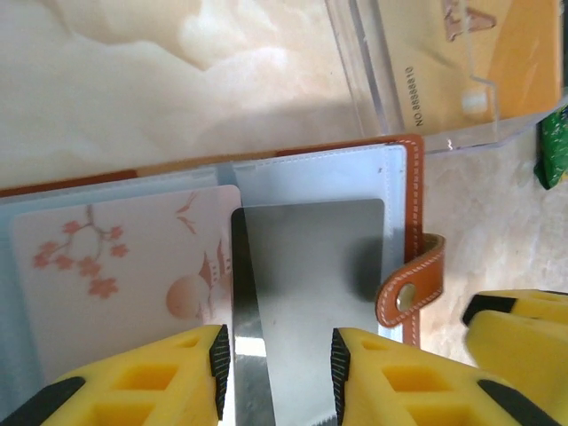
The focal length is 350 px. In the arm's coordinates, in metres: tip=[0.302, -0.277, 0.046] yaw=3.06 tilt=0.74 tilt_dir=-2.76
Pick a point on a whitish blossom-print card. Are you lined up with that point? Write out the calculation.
Whitish blossom-print card: at (116, 276)
Spot straight below the gripper: (249, 323)
Error right in the image ~ -0.035 m
Error up in the image ~ 0.020 m
Image right, in the arm's axes = (cos(yaw), sin(yaw)) = (cos(3.06), sin(3.06)) = (-0.997, 0.082)
Image up, in the arm's axes = (-sin(yaw), cos(yaw)) = (-0.082, -0.997)
Move = error right * image right + error up * image up = -0.035 * (-0.997, 0.082) + 0.020 * (-0.082, -0.997) = (0.033, -0.023) m
New position = tip + move = (0.302, -0.277) + (0.033, -0.023) = (0.335, -0.300) m
Distance to move = sqrt(0.033**2 + (-0.023)**2) = 0.040 m
Lined up (within 0.02 m)? 0.040 >= 0.02, so no
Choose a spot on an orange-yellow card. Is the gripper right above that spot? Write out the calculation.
Orange-yellow card: at (524, 53)
Spot straight below the gripper: (249, 323)
Error right in the image ~ 0.090 m
Error up in the image ~ 0.086 m
Image right, in the arm's axes = (cos(yaw), sin(yaw)) = (cos(3.06), sin(3.06)) = (-0.997, 0.082)
Image up, in the arm's axes = (-sin(yaw), cos(yaw)) = (-0.082, -0.997)
Move = error right * image right + error up * image up = 0.090 * (-0.997, 0.082) + 0.086 * (-0.082, -0.997) = (-0.097, -0.078) m
New position = tip + move = (0.302, -0.277) + (-0.097, -0.078) = (0.205, -0.355) m
Distance to move = sqrt((-0.097)**2 + (-0.078)**2) = 0.124 m
Lined up (within 0.02 m)? 0.124 >= 0.02, so no
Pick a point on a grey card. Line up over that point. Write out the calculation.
Grey card: at (311, 267)
Spot straight below the gripper: (249, 323)
Error right in the image ~ 0.021 m
Error up in the image ~ 0.015 m
Image right, in the arm's axes = (cos(yaw), sin(yaw)) = (cos(3.06), sin(3.06)) = (-0.997, 0.082)
Image up, in the arm's axes = (-sin(yaw), cos(yaw)) = (-0.082, -0.997)
Move = error right * image right + error up * image up = 0.021 * (-0.997, 0.082) + 0.015 * (-0.082, -0.997) = (-0.022, -0.013) m
New position = tip + move = (0.302, -0.277) + (-0.022, -0.013) = (0.280, -0.290) m
Distance to move = sqrt((-0.022)**2 + (-0.013)**2) = 0.026 m
Lined up already (within 0.02 m)? 0.026 >= 0.02, so no
